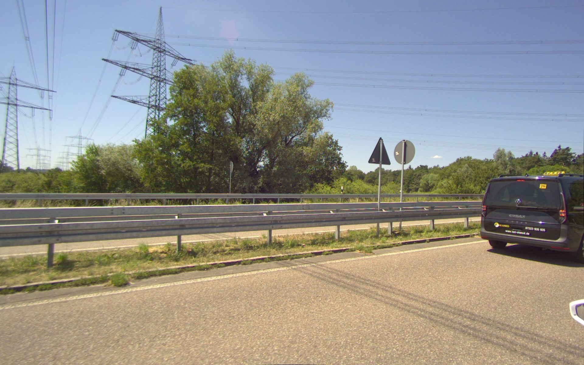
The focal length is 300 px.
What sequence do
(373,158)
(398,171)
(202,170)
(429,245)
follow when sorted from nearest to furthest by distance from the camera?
(429,245) < (373,158) < (398,171) < (202,170)

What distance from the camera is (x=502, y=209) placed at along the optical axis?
469cm

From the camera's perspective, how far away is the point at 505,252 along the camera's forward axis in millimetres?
5272

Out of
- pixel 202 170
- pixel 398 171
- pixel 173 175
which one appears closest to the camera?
pixel 398 171

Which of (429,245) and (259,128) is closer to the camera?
(429,245)

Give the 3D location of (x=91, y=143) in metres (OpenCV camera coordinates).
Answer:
(-21.39, -4.18, 31.59)

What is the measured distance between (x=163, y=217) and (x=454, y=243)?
221 inches

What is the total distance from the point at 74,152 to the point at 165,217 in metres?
32.7

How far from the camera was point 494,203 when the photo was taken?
4.73 metres

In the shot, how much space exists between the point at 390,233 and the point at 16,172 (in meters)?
46.5

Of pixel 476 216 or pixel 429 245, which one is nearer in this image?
pixel 476 216

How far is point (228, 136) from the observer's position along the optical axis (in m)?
27.0

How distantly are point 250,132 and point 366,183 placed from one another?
731 inches

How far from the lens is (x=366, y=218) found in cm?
806

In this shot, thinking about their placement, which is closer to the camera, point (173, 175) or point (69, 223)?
point (69, 223)

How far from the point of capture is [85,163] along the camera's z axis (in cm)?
3039

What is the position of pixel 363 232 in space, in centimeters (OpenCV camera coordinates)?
(203, 134, 878)

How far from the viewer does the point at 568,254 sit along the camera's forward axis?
685 cm

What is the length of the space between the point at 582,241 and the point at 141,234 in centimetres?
880

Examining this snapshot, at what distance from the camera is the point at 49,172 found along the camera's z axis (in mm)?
33581

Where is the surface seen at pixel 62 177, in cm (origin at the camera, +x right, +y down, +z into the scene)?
(-2384, -75, 3084)

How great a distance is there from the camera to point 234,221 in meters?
6.28

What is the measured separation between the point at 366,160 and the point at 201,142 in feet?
66.3
